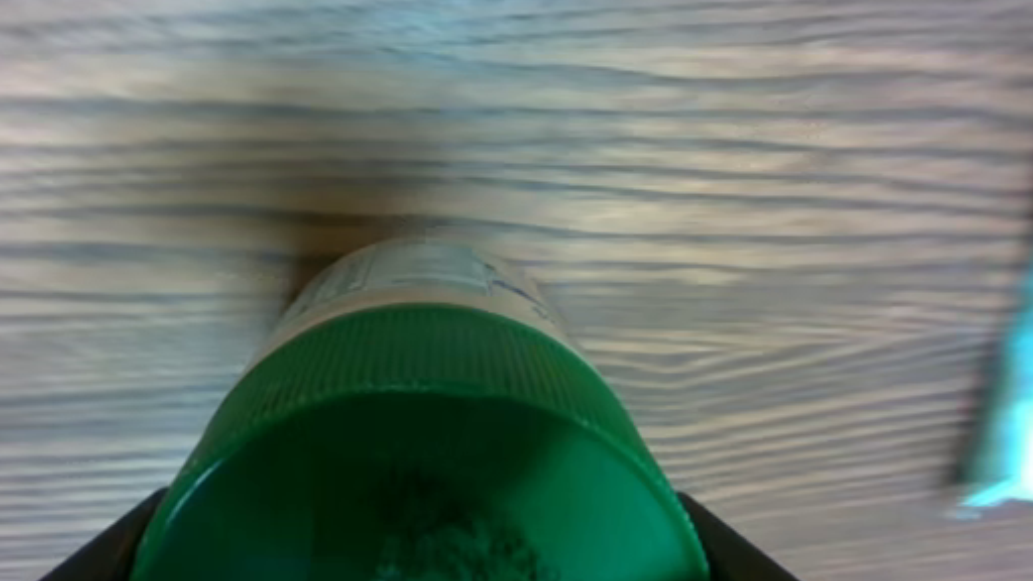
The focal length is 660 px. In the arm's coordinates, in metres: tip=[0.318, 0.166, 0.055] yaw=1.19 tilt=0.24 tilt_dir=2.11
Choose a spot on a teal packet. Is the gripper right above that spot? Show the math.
Teal packet: pixel (1029, 448)
Going straight down, the gripper lands at: (395, 370)
Offset right in the picture ≈ 0.159 m
Offset up in the picture ≈ -0.021 m
Picture right, in the arm's axes = (cos(yaw), sin(yaw)) = (cos(1.19), sin(1.19)) = (0.372, 0.928)
Picture up, in the arm's axes = (-sin(yaw), cos(yaw)) = (-0.928, 0.372)
Move = offset right × picture right + offset up × picture up = 0.159 × (0.372, 0.928) + (-0.021) × (-0.928, 0.372) = (0.079, 0.140) m
New position = tip + move = (0.318, 0.166) + (0.079, 0.140) = (0.397, 0.306) m
Length of the move = √(0.079² + 0.140²) = 0.161 m
Lined up (within 0.02 m)? 0.161 ≥ 0.02, so no
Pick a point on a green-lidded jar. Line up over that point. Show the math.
Green-lidded jar: pixel (420, 507)
Going straight down, the gripper lands at: (395, 370)
Offset right in the picture ≈ -0.004 m
Offset up in the picture ≈ 0.019 m, after correcting for the viewing angle (in raw pixels, the point is below the landing spot)
Picture right, in the arm's axes = (cos(yaw), sin(yaw)) = (cos(1.19), sin(1.19)) = (0.372, 0.928)
Picture up, in the arm's axes = (-sin(yaw), cos(yaw)) = (-0.928, 0.372)
Move = offset right × picture right + offset up × picture up = -0.004 × (0.372, 0.928) + 0.019 × (-0.928, 0.372) = (-0.019, 0.003) m
New position = tip + move = (0.318, 0.166) + (-0.019, 0.003) = (0.299, 0.169) m
Length of the move = √((-0.019)² + 0.003²) = 0.019 m
Already lined up (within 0.02 m)? 0.019 < 0.02, so yes
